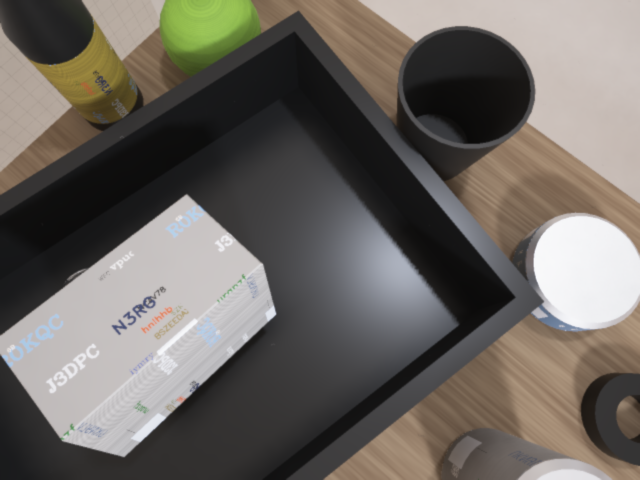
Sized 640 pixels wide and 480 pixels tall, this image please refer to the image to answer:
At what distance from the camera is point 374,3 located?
1.540 m

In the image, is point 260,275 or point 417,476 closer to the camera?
point 260,275

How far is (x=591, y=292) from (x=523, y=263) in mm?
48

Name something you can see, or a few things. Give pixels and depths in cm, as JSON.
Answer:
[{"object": "box", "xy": [139, 329], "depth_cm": 24.3}]

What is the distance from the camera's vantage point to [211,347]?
0.280 m

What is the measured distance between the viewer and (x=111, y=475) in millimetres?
340

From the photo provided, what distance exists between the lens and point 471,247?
312 mm

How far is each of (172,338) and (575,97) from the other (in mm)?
1560

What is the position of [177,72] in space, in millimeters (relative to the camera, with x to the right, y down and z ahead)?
(-124, -145, 421)

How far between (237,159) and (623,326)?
0.328 metres

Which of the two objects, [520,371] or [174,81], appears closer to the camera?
[520,371]

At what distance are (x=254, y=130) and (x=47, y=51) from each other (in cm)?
15.6

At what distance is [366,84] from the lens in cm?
42.0

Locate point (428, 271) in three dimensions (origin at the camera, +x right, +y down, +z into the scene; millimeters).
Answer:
(84, 24, 377)

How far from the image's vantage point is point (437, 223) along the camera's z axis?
0.336m

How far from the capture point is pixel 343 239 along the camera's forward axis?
383 millimetres

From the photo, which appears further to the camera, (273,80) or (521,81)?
(273,80)

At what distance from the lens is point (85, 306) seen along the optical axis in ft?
0.818
